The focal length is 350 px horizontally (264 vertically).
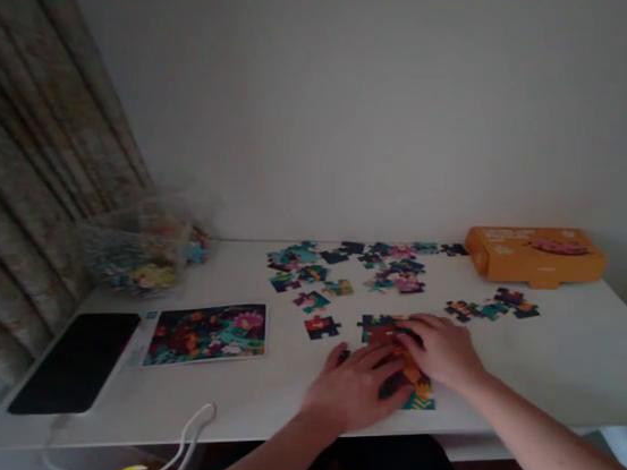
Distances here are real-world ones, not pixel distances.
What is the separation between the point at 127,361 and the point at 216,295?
0.546 ft

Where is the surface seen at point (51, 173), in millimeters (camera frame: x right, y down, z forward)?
(-328, -98, 531)

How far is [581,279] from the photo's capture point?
0.575 m

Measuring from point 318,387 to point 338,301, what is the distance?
0.647 feet

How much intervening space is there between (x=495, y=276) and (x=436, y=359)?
0.920ft

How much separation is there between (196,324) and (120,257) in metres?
0.166

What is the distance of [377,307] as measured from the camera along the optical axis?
1.810 ft

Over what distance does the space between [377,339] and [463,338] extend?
122 mm

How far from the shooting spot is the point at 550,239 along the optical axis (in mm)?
618

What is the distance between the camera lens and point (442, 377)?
15.19 inches

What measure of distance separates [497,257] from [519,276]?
62mm

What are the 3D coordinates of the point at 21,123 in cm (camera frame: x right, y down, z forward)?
(-32.1, -16.0, 48.3)

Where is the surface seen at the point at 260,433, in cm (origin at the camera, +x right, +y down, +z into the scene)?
(-5.9, 29.4, 36.7)

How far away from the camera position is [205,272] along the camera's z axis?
2.134 feet

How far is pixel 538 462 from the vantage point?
0.261m

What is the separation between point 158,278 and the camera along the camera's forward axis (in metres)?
0.584

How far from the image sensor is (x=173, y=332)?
0.526 meters

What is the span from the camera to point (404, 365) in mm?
442
